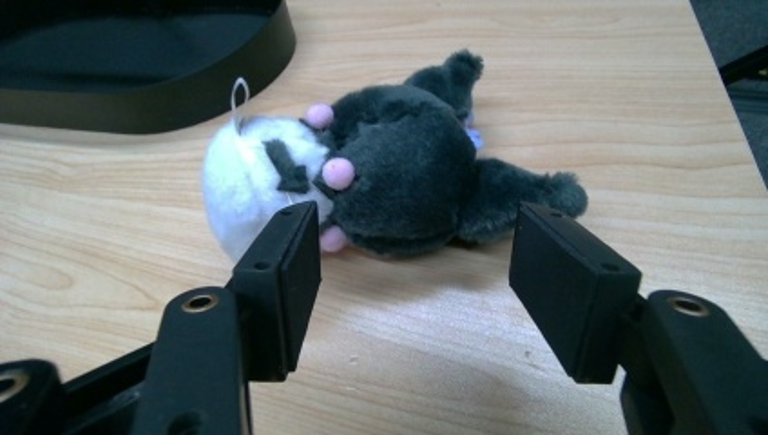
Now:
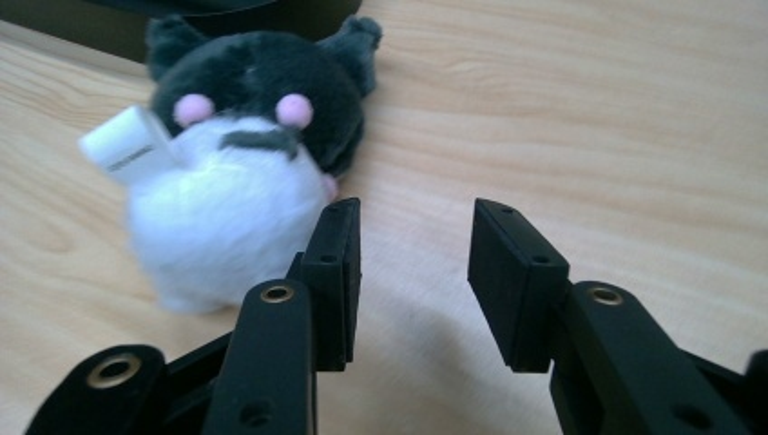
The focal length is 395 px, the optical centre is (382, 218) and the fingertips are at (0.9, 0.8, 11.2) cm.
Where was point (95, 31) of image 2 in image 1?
[76, 115]
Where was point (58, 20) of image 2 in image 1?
[47, 113]
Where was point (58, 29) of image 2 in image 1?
[47, 120]
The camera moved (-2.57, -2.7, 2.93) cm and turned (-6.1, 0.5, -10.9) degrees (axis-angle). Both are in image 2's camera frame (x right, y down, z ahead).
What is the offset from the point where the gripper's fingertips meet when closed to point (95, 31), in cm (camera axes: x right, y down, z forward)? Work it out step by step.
Match in image 1: (76, 115)
Lens distortion: small
With the camera's turn undone = (76, 115) rotated by (6.1, -0.5, 10.9) degrees = (88, 8)
Disparity in y = 8 - 31 = -23 px
Pixels from centre = 8 - 218 = -210 px
Depth = (focal length * move down - pixels from centre * move ahead) / disparity = (395 * (-2.7) - (-210) * 2.93) / (-23) = (-1066.5 - (-615.3)) / (-23) = -451.2 / (-23) = 19.6 cm
Right of the camera ≈ -14.5 cm
Down from the camera ≈ -9.4 cm
From the fingertips = (right, down, depth) - fingertips = (-14.5, -9.4, 19.6) - (0.9, 0.8, 11.2) = (-15.4, -10.2, 8.4) cm
Between the fingers? no
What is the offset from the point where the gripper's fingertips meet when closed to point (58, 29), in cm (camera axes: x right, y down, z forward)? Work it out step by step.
Match in image 1: (47, 120)
Lens distortion: small
With the camera's turn undone = (47, 120) rotated by (6.1, -0.5, 10.9) degrees = (57, 7)
Disparity in y = 7 - 29 = -22 px
Pixels from centre = 7 - 218 = -211 px
Depth = (focal length * move down - pixels from centre * move ahead) / disparity = (395 * (-2.7) - (-211) * 2.93) / (-22) = (-1066.5 - (-618.23)) / (-22) = -448.27 / (-22) = 20.4 cm
Right of the camera ≈ -16.9 cm
Down from the camera ≈ -9.9 cm
From the fingertips = (right, down, depth) - fingertips = (-16.9, -9.9, 20.4) - (0.9, 0.8, 11.2) = (-17.8, -10.7, 9.2) cm
Between the fingers? no
